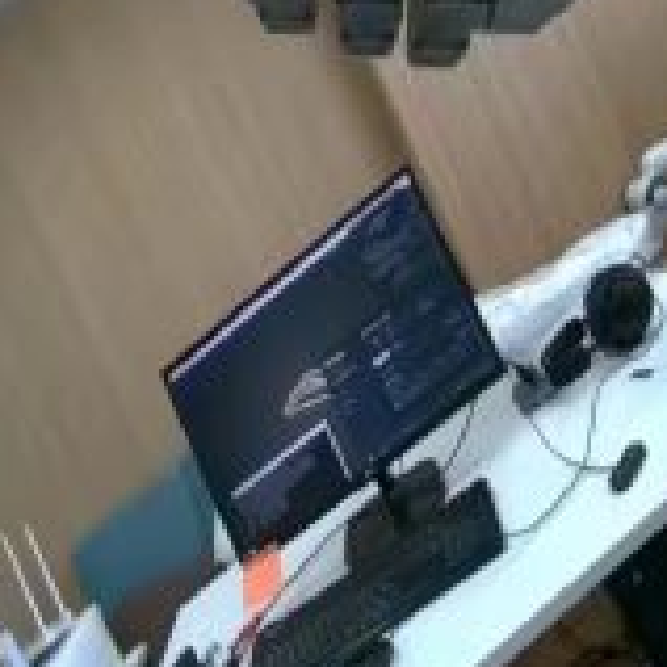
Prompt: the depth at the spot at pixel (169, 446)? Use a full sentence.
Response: Relative to the camera, the spot at pixel (169, 446) sits at a depth of 269 cm.

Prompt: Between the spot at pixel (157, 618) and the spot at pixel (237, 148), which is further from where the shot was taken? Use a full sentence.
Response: Comparing how far the spot at pixel (237, 148) and the spot at pixel (157, 618) are from the camera, the farther is the spot at pixel (237, 148).

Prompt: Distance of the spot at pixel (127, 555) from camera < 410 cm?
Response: yes

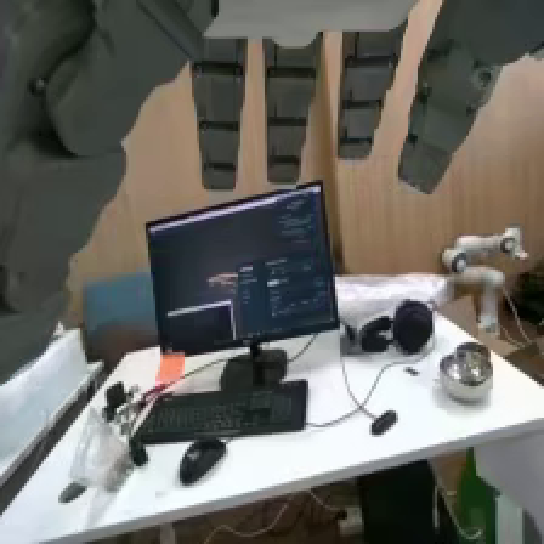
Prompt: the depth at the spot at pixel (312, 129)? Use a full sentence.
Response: Relative to the camera, the spot at pixel (312, 129) sits at a depth of 251 cm.

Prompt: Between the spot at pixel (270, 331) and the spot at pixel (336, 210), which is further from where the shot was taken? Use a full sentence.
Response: Comparing how far the spot at pixel (336, 210) and the spot at pixel (270, 331) are from the camera, the farther is the spot at pixel (336, 210).

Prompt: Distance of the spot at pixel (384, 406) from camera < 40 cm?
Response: no

